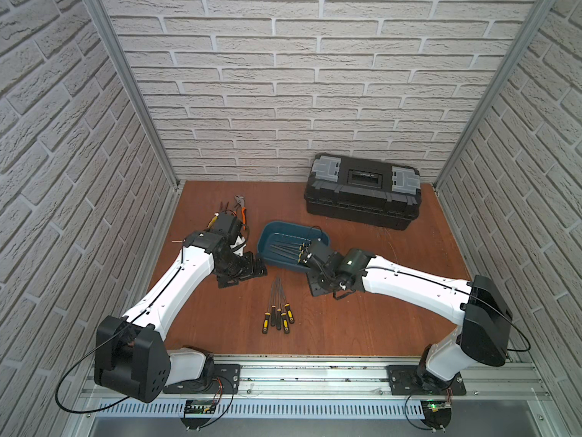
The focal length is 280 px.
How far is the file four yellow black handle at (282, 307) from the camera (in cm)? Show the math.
Opposite edges: (278, 281), (287, 333)
Physical span ≈ 16.2 cm
Span in the image = √((287 − 278)² + (333 − 281)²) = 53 px
Depth = focal length × physical span ÷ span in the image = 280 × 16.2 ÷ 53 = 85.6 cm
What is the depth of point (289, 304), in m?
0.89
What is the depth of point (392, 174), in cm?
102.2
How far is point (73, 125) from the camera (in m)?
0.68
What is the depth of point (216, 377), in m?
0.75
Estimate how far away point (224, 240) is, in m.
0.60
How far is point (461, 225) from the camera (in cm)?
111.1
